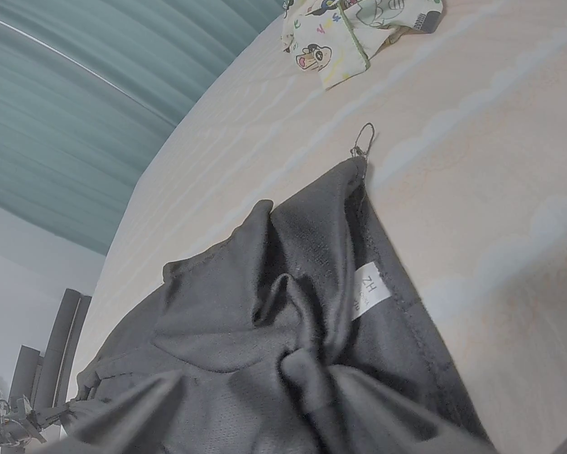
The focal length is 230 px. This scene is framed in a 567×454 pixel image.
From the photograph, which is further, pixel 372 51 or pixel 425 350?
pixel 372 51

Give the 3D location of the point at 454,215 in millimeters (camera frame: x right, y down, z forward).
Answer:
(76, -6, 94)

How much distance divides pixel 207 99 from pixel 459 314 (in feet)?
3.162

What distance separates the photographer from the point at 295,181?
7.17 inches

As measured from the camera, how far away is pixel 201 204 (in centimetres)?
29.3

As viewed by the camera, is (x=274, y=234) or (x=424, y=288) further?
(x=274, y=234)

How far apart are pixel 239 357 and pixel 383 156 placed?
0.464ft

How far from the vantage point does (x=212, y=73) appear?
1271 millimetres

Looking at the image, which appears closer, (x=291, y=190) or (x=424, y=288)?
(x=424, y=288)

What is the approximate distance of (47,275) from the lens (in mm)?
1476

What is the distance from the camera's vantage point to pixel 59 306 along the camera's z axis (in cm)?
140.8

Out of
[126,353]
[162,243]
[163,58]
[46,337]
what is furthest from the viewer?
[46,337]

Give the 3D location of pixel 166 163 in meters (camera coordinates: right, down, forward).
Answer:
(-0.366, -0.211, 0.688)

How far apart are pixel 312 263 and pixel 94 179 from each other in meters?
2.058

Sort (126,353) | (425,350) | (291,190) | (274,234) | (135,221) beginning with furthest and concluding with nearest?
(135,221)
(126,353)
(291,190)
(274,234)
(425,350)

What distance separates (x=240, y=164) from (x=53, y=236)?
2560 millimetres

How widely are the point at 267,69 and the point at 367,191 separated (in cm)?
40.6

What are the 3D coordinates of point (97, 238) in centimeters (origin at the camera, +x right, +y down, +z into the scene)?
(-177.9, 6.9, 183.7)

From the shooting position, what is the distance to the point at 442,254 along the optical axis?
90 mm

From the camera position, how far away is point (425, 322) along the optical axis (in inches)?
3.15

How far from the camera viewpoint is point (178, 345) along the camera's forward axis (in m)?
0.149

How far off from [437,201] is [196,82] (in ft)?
5.226

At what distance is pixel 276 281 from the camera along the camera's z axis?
0.118 metres
